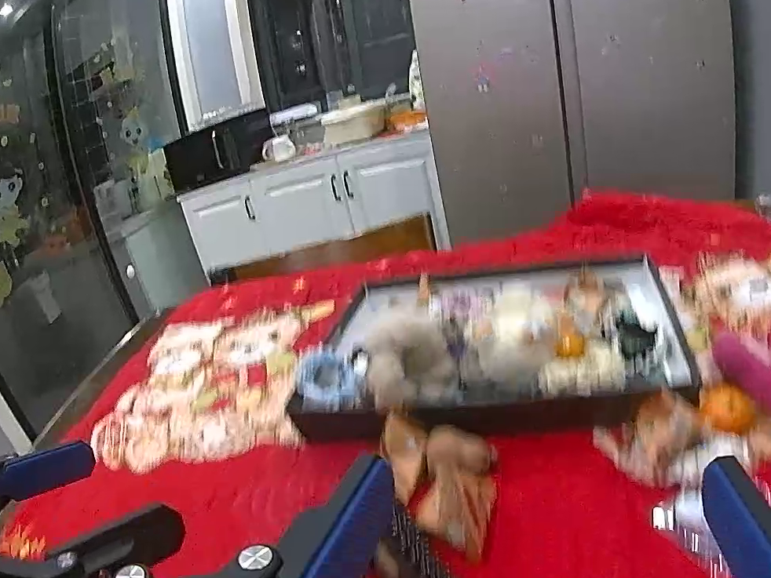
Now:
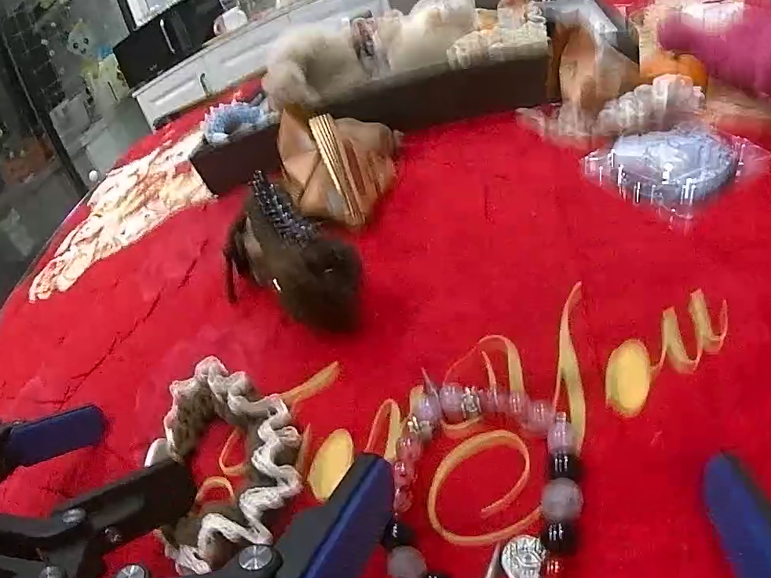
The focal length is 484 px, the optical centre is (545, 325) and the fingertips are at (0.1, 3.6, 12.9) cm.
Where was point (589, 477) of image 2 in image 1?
out of view
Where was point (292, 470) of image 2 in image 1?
out of view
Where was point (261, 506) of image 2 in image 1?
out of view
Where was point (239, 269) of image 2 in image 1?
[373, 574]
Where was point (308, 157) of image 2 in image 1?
[416, 460]
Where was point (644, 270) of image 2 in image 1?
out of view
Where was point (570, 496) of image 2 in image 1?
out of view
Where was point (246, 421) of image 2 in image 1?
out of view
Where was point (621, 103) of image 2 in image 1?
[686, 461]
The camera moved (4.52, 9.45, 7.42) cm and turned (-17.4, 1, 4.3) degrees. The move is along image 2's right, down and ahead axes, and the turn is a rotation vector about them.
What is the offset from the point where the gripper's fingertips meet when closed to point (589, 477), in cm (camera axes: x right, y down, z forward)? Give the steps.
Match in image 1: out of view, so can't triangulate
Depth ≈ 11.6 cm
Right of the camera ≈ 1.1 cm
Down from the camera ≈ 3.8 cm
Offset = (right, down, depth) - fingertips = (1.1, 3.8, 11.6) - (0.1, 3.6, 12.9) = (1.0, 0.2, -1.3) cm
Between the fingers? yes
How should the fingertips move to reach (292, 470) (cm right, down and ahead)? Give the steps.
Match in image 1: out of view, so can't triangulate
Depth ≈ 12.1 cm
Right of the camera ≈ -7.3 cm
Down from the camera ≈ 4.2 cm
Offset = (right, down, depth) - fingertips = (-7.3, 4.2, 12.1) - (0.1, 3.6, 12.9) = (-7.4, 0.6, -0.8) cm
Between the fingers? no
